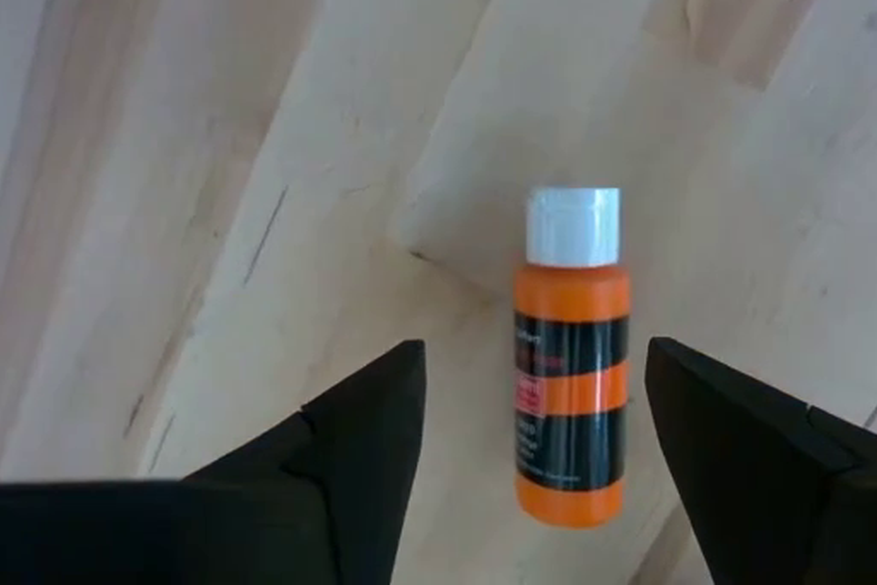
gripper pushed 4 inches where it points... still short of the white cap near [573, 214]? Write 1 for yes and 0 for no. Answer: 0
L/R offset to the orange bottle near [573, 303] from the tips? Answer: Right: 0.4 inches
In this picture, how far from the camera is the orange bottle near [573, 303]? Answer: 5.9 inches
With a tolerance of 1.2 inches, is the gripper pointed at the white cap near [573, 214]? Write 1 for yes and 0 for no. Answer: 1
